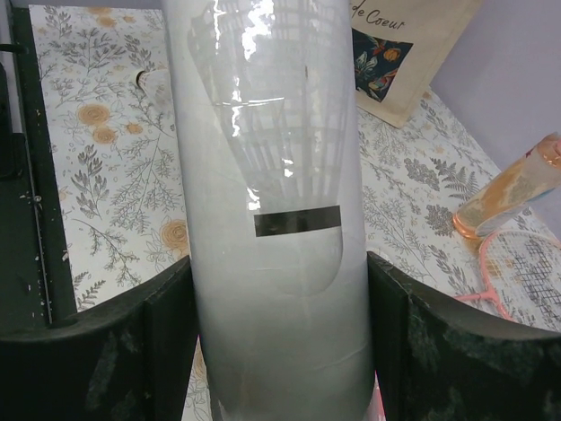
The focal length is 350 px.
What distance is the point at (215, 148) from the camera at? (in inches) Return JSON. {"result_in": 3.8}
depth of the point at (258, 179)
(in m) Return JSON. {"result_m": 0.094}
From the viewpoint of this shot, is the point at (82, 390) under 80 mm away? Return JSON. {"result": true}
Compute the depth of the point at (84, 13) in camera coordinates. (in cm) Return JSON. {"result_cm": 58.9}
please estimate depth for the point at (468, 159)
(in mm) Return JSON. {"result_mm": 640}
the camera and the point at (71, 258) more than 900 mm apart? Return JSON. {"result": false}
